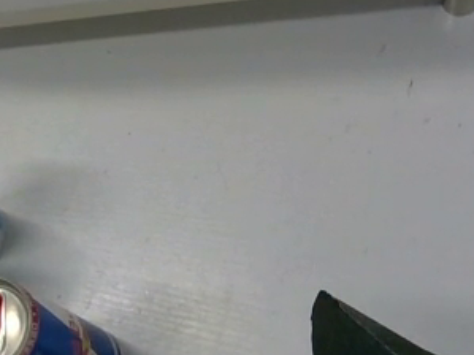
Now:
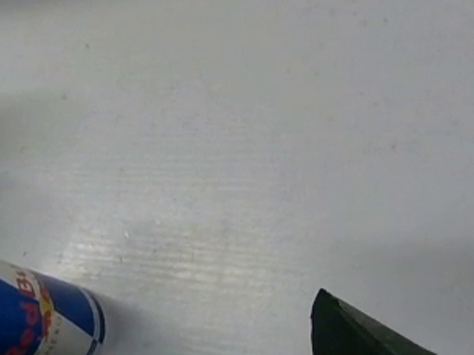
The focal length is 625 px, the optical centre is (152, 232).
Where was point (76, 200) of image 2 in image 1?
[107, 258]
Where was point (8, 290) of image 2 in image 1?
[63, 329]
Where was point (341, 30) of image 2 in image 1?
[335, 154]
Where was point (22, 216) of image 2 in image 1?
[60, 265]
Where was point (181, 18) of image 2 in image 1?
[209, 123]
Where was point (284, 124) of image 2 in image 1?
[283, 221]
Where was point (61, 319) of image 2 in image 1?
out of view
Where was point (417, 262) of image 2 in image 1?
hidden
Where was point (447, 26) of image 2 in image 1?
[416, 163]
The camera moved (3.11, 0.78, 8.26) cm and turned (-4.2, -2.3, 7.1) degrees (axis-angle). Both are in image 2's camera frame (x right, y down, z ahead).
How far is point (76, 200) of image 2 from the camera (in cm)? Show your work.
Match in image 1: (107, 258)
Lens distortion: small
With the camera's turn undone = (107, 258) rotated by (4.2, 2.3, -7.1) degrees = (133, 216)
Disparity in x = 133 − 76 = 57 px
Pixels from centre = 133 − 152 = -19 px
Depth = (focal length × move right − pixels from centre × move ahead) ÷ disparity = (625 × 3.11 − (-19) × 8.26) ÷ 57 = (1943.75 − (-156.94)) ÷ 57 = 2100.69 ÷ 57 = 36.9 cm
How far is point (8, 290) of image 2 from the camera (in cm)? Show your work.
Match in image 1: (63, 329)
Lens distortion: small
With the camera's turn undone = (63, 329) rotated by (4.2, 2.3, -7.1) degrees = (99, 291)
Disparity in x = 99 − 8 = 91 px
Pixels from centre = 99 − 152 = -53 px
Depth = (focal length × move right − pixels from centre × move ahead) ÷ disparity = (625 × 3.11 − (-53) × 8.26) ÷ 91 = (1943.75 − (-437.78)) ÷ 91 = 2381.53 ÷ 91 = 26.2 cm
